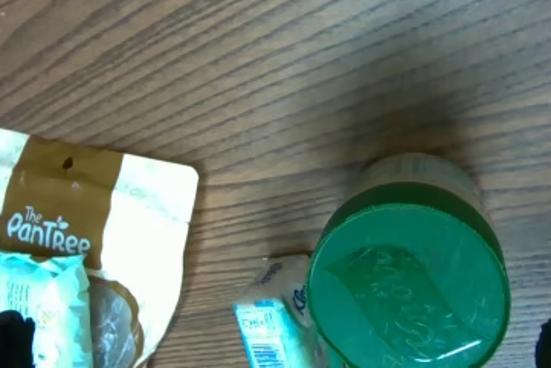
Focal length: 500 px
**Question:** Which way, and how far, should the hand shift sideways to be centered on the teal packet at 295,365?
**Answer:** 0.002m to the left

**Question:** How far should the fingers shift up or down, in the wrist frame, to be in line with the teal packet at 295,365?
**Answer:** 0.099m down

**Question:** The barcode right of the gripper?
**Answer:** no

**Question:** Looking down the gripper's axis, how far ahead of the tips is the teal packet at 295,365?
**Answer:** around 0.085m

